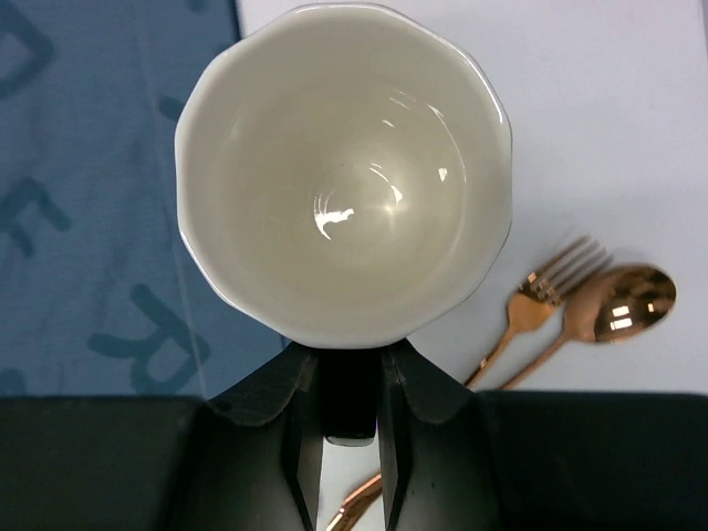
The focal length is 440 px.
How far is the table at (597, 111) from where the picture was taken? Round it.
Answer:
Approx. 23cm
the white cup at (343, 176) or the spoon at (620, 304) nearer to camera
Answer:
The white cup
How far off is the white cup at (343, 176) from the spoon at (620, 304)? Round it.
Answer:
Approx. 17cm
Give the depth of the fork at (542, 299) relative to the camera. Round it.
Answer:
Approx. 23cm
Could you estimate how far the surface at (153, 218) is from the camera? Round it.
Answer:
Approx. 23cm
